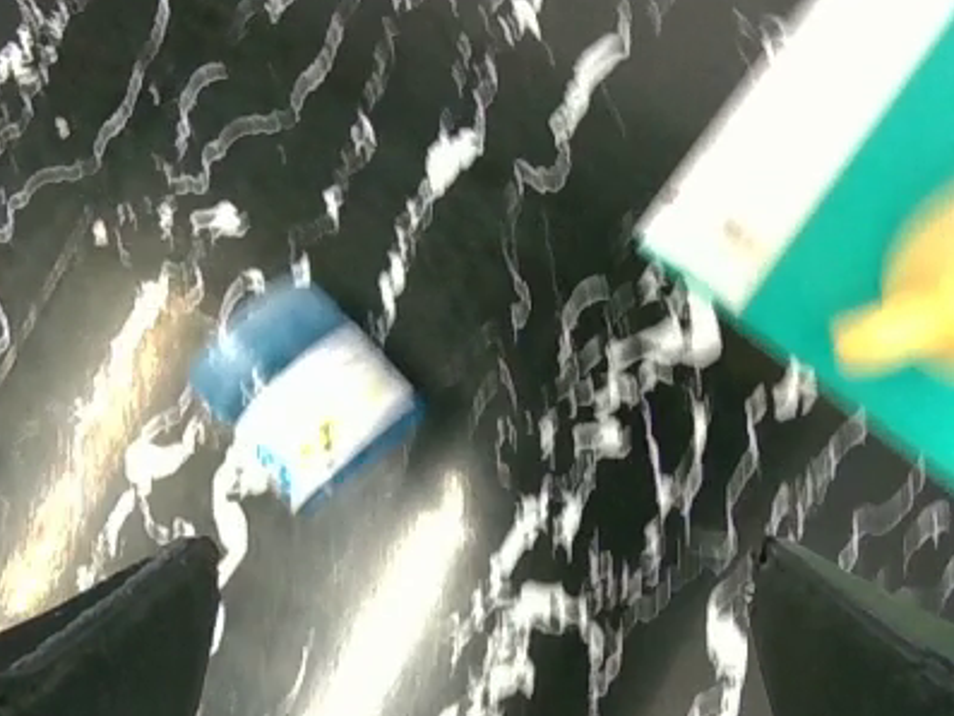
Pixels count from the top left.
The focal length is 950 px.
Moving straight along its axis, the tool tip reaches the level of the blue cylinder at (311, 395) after 15.2 cm.
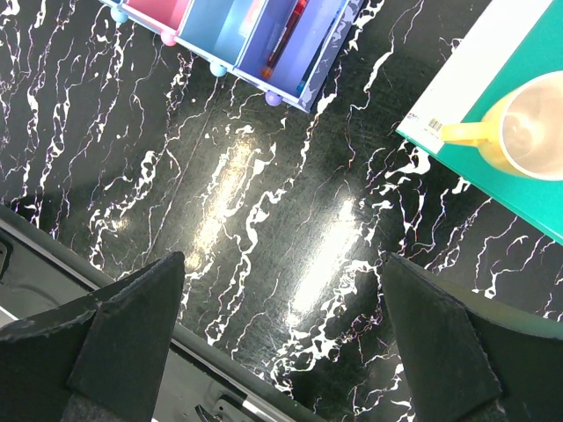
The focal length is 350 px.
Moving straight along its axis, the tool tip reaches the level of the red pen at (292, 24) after 33.2 cm.
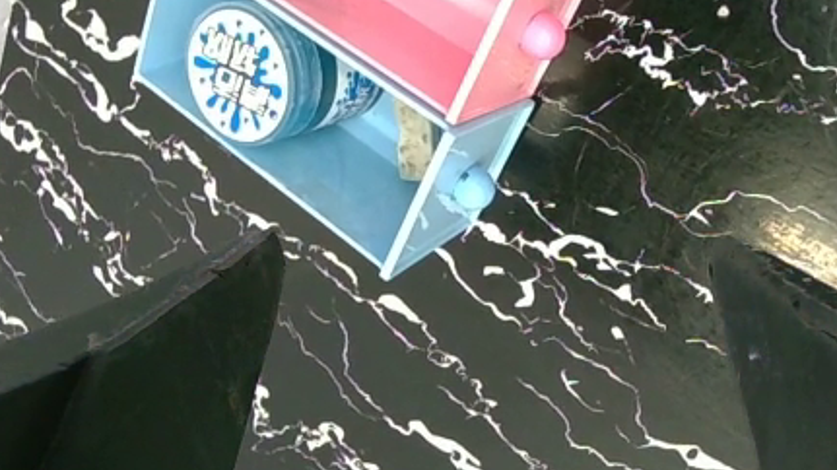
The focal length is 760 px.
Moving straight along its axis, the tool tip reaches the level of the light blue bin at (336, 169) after 14.6 cm.
